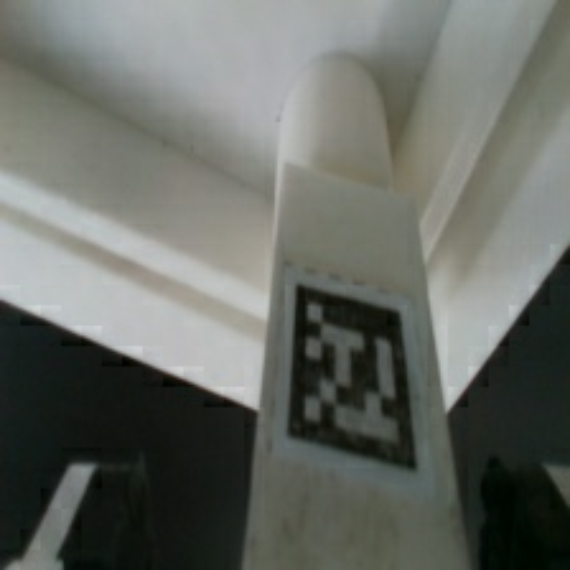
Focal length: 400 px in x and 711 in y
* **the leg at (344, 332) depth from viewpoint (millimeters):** 70
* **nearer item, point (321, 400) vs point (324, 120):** point (321, 400)
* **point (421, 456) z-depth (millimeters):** 61
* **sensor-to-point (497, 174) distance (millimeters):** 103
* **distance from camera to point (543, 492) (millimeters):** 74
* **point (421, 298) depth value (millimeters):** 76
